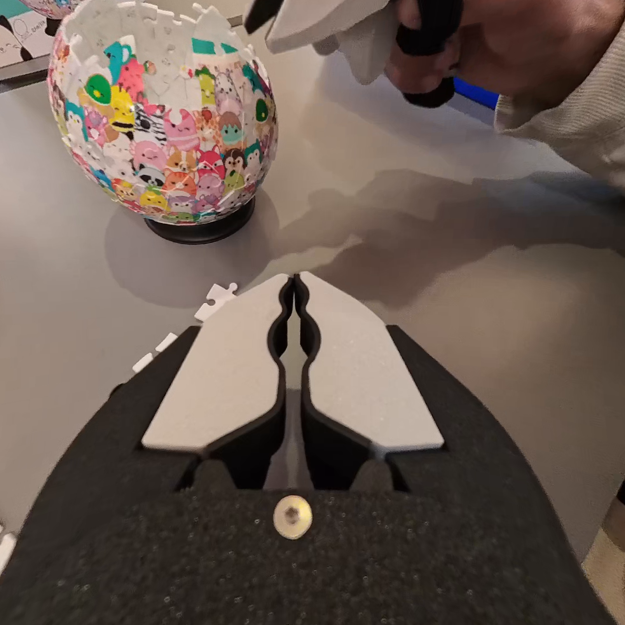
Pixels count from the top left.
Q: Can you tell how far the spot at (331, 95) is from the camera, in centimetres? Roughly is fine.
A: Around 34cm
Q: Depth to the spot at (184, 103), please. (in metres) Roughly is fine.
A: Around 0.14m
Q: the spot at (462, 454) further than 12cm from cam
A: No
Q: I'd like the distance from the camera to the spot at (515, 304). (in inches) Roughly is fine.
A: Around 9in
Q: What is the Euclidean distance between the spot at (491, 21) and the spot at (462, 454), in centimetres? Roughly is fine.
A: Around 23cm
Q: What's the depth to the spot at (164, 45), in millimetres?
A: Around 133mm
